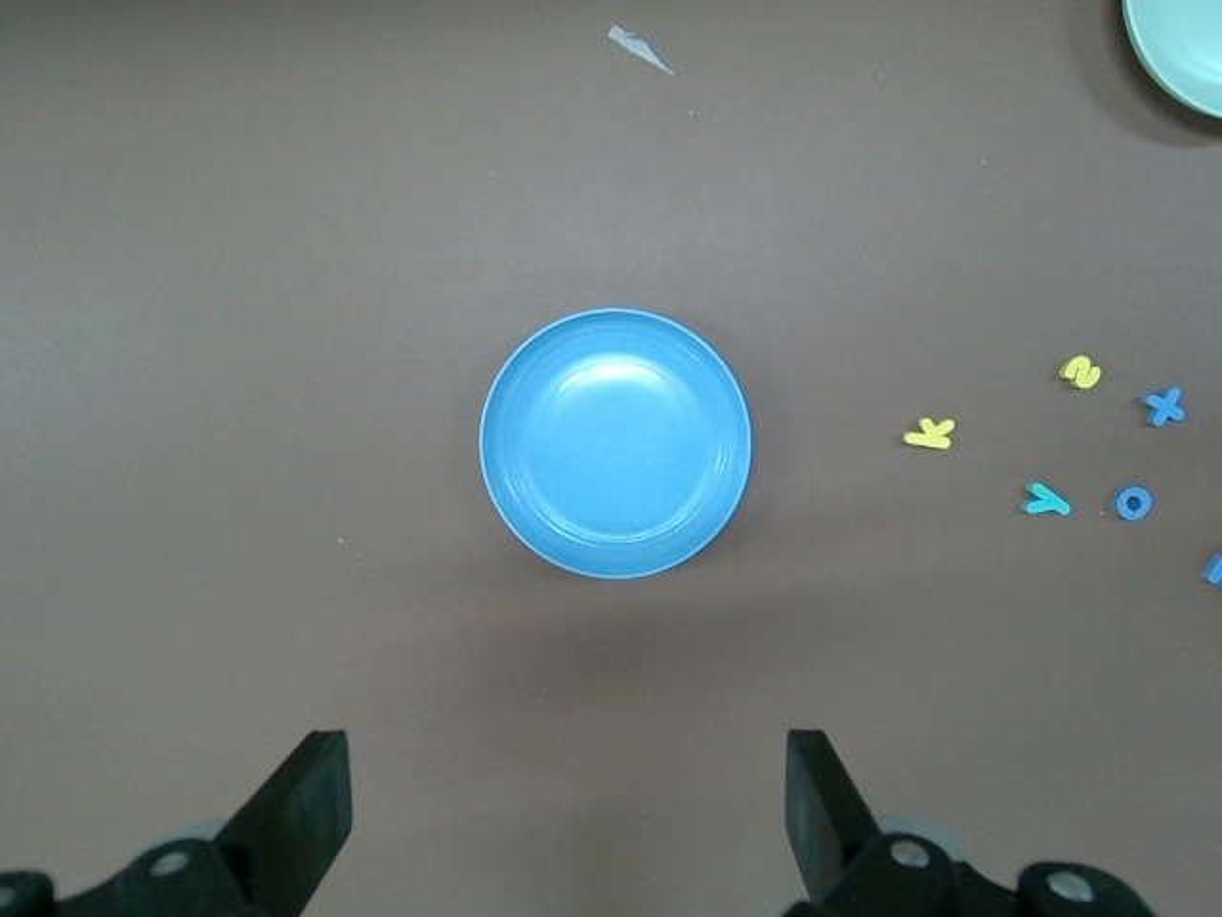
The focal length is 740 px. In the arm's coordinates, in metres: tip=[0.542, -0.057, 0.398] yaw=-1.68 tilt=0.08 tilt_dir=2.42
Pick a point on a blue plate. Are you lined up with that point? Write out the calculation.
Blue plate: pixel (613, 428)
Where the gripper would land: (628, 467)
Offset right in the image ≈ -0.010 m
Offset up in the image ≈ 0.029 m
Image right, in the arm's axes = (cos(yaw), sin(yaw)) = (cos(-1.68), sin(-1.68)) = (-0.109, -0.994)
Image up, in the arm's axes = (-sin(yaw), cos(yaw)) = (0.994, -0.109)
Move = offset right × image right + offset up × image up = -0.010 × (-0.109, -0.994) + 0.029 × (0.994, -0.109) = (0.030, 0.007) m
Goal = tip + move = (0.542, -0.057) + (0.030, 0.007) = (0.572, -0.050) m
Length of the move = √(0.030² + 0.007²) = 0.031 m
Lined up (within 0.02 m)? 0.031 ≥ 0.02, so no
